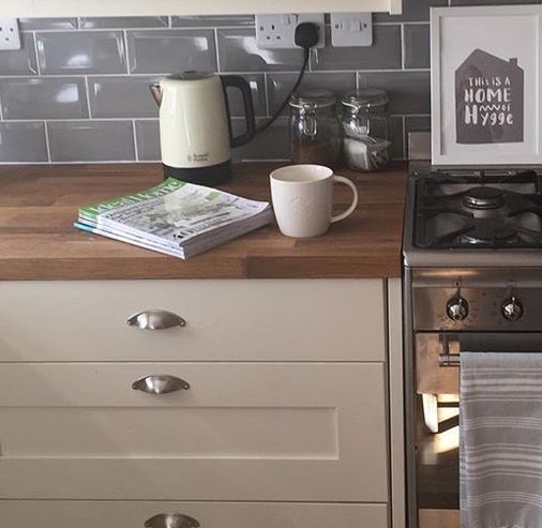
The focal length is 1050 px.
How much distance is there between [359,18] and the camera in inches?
87.6

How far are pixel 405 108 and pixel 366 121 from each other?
0.13 meters

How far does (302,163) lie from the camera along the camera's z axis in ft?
7.34

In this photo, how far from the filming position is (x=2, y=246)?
6.10 ft

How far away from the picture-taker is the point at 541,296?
1740 millimetres

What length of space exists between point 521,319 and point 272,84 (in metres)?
0.84

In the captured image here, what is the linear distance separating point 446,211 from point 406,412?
1.22 ft

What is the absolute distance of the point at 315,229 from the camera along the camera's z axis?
1.83 metres

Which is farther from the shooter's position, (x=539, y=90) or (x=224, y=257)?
(x=539, y=90)

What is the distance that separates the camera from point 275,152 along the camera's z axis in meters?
2.36

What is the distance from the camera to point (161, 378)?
1879 mm

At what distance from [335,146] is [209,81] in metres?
0.33

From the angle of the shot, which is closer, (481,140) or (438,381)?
(438,381)

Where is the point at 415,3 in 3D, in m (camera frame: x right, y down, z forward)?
(0.30, -0.55, 2.21)

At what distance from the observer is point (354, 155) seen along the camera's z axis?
2.22 m

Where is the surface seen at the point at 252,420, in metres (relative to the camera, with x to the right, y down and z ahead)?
(-0.03, 0.28, 1.91)

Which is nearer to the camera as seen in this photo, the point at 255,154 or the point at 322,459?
the point at 322,459

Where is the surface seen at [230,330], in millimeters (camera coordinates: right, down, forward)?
(-70, 115, 1843)

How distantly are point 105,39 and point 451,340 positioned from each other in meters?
1.05

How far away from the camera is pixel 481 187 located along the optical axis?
203cm

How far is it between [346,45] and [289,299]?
2.31 feet
